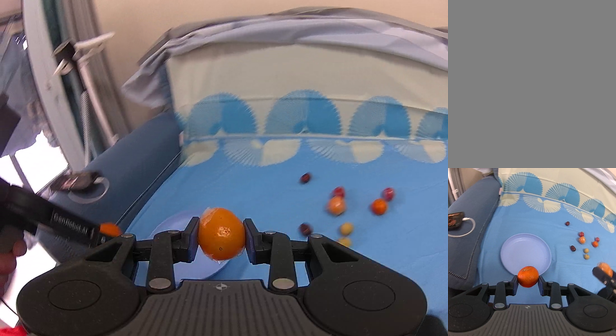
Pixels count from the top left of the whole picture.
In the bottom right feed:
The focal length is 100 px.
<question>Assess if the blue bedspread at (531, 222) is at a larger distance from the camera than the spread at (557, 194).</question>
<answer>No</answer>
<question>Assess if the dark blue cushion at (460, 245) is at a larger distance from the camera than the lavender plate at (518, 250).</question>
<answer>No</answer>
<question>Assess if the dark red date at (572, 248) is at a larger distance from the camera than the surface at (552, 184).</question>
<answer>No</answer>
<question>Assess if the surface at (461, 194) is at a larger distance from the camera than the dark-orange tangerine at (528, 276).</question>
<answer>Yes</answer>
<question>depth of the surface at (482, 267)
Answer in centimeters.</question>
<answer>31.8 cm</answer>
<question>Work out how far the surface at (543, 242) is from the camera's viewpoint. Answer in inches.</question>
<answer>16.1 in</answer>
